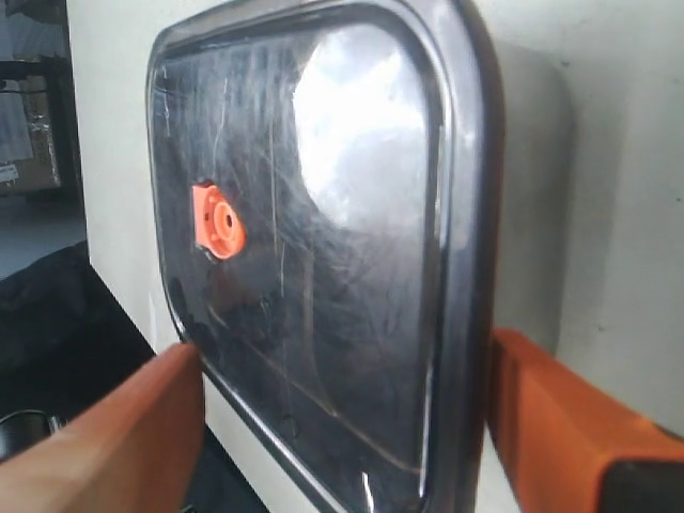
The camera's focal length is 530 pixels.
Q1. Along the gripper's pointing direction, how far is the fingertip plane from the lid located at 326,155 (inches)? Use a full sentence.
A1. Along where the gripper points, the separation between its tips and the lid located at 326,155 is 1.6 inches.

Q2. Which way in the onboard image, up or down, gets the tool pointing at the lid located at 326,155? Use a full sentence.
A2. In the wrist camera image, pointing straight at the lid located at 326,155 requires the gripper to move up.

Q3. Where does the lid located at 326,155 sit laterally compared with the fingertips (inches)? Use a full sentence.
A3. Laterally, the lid located at 326,155 lies away from the gripper tips by 0.2 inches left.

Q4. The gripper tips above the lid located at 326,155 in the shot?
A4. No.

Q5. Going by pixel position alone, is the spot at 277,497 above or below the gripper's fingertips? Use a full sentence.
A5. The spot at 277,497 appears below the gripper's fingertips in the picture.

